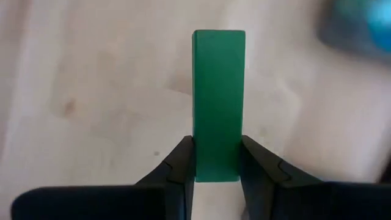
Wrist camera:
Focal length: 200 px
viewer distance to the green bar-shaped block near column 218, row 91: 9 centimetres
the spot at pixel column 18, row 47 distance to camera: 24 centimetres
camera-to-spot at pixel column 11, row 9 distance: 24 centimetres
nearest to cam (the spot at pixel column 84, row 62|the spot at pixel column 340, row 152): The spot at pixel column 84, row 62
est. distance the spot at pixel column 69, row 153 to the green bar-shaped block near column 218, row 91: 26 centimetres
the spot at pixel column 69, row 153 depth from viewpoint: 27 centimetres
